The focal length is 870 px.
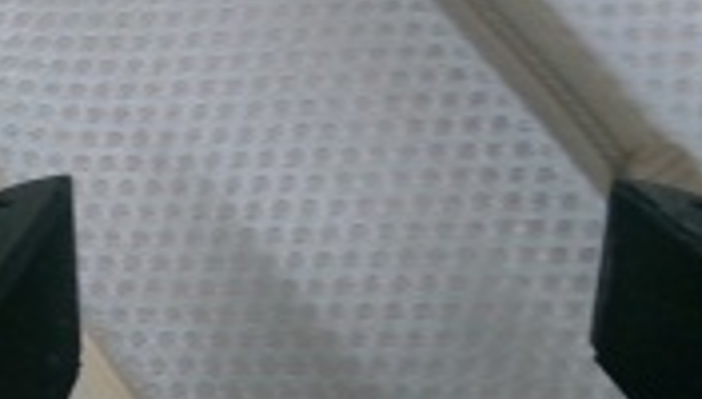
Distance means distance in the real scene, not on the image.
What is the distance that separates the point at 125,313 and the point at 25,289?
0.06m

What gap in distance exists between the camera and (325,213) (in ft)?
0.45

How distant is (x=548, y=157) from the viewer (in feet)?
0.46

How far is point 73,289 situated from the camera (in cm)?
9.3

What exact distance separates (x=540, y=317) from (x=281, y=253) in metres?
0.04

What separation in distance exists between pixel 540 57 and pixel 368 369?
56 millimetres

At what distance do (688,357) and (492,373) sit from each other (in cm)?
5.1

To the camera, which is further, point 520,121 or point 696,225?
point 520,121

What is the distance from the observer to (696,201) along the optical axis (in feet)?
0.31

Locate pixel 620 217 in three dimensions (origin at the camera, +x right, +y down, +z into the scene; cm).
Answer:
(2.9, 0.2, 9.7)

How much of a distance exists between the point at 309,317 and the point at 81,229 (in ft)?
0.13

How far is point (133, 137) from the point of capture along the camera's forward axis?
140 millimetres

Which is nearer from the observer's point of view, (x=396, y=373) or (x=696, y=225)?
(x=696, y=225)

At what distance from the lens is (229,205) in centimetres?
13.8

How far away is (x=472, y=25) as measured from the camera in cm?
14.3

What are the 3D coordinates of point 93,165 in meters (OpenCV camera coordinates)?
(-0.042, -0.006, 0.139)

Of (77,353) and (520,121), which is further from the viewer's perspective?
(520,121)

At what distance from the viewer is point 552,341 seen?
0.446ft

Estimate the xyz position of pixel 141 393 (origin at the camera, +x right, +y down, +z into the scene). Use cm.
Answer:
(-3.3, 3.0, 13.4)

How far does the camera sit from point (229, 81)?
0.463 ft
